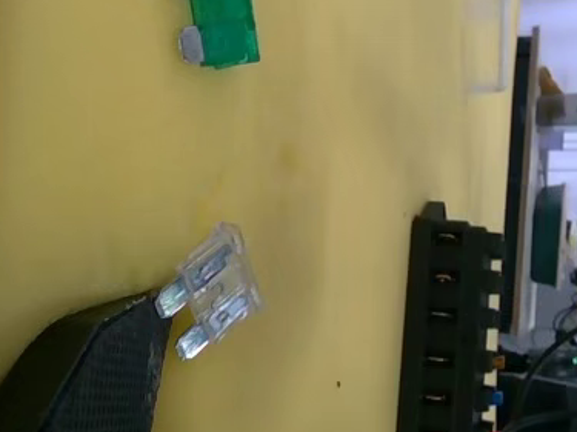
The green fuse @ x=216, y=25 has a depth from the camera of 98 mm.
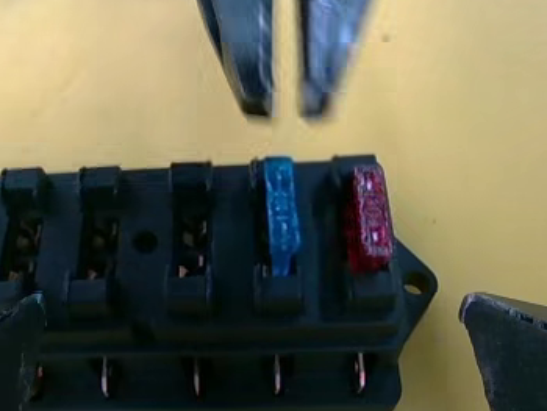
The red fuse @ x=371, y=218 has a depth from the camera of 111 mm.
